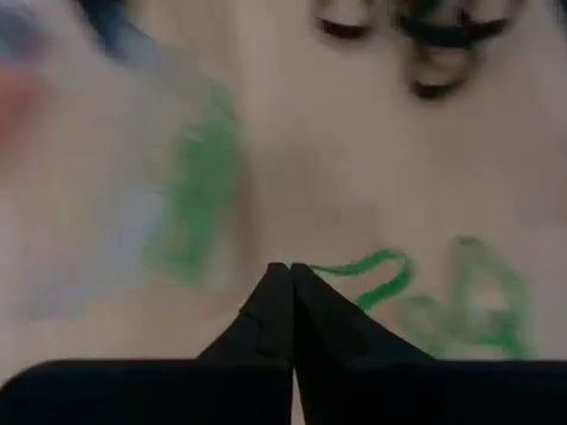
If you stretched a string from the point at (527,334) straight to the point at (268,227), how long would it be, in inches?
Approx. 7.0 in
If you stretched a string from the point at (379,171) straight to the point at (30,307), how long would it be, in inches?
Approx. 11.3 in
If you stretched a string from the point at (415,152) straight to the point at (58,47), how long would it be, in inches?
Approx. 13.6 in
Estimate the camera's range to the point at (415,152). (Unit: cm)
Approx. 28.6 cm
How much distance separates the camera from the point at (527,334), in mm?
Approx. 241 mm
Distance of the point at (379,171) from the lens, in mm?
Approx. 284 mm
